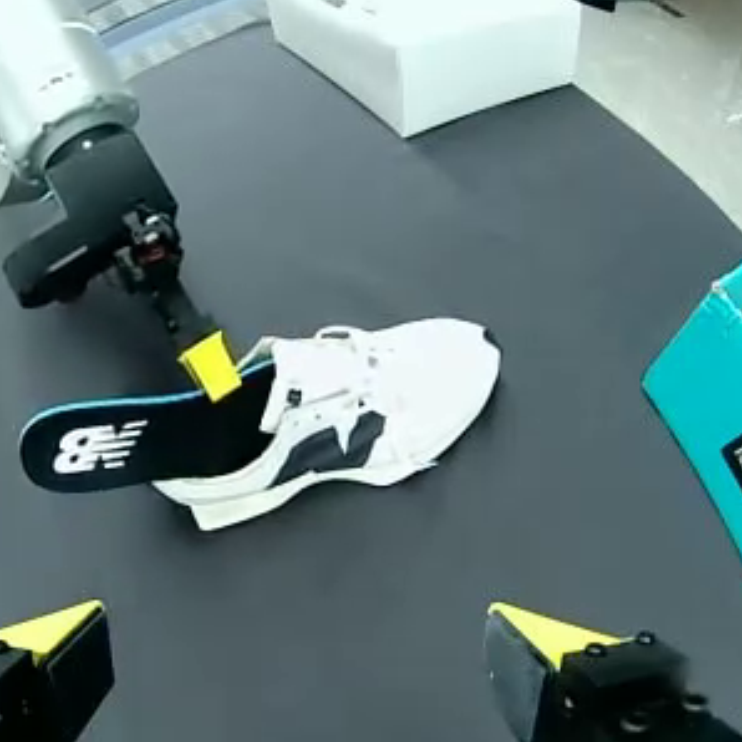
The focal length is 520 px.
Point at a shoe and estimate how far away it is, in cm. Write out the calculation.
Location: (369, 407)
Edge pixels: (306, 339), (342, 479)
Apparent size = sqrt((342 - 306)**2 + (479 - 339)**2) = 145 px
True size ~ 10.8 cm
Depth = focal length * true size / apparent size = 520 * 10.8 / 145 = 38.7 cm
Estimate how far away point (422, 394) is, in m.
0.384
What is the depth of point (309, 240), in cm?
52.3
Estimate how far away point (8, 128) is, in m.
0.258
